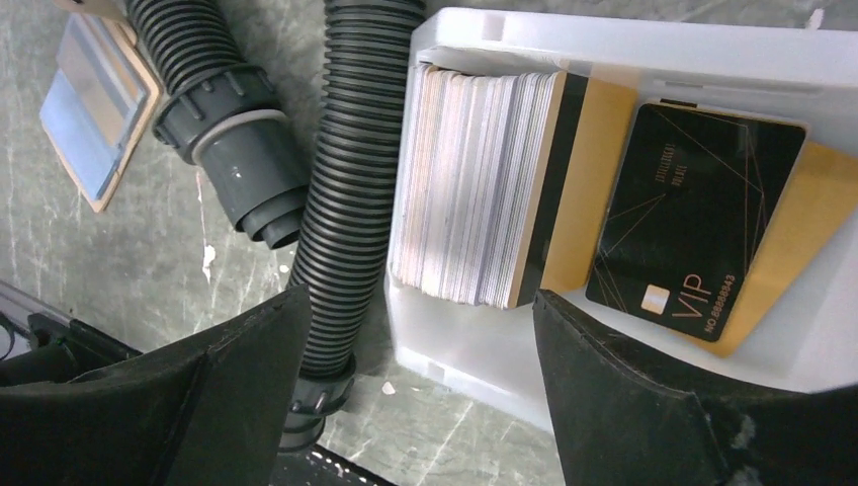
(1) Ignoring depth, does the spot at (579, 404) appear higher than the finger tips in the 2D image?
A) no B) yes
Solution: A
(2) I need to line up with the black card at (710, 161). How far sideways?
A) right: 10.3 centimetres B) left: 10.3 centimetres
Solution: A
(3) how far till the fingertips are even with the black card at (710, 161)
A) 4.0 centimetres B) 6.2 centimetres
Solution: A
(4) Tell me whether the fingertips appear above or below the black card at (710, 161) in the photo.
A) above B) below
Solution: B
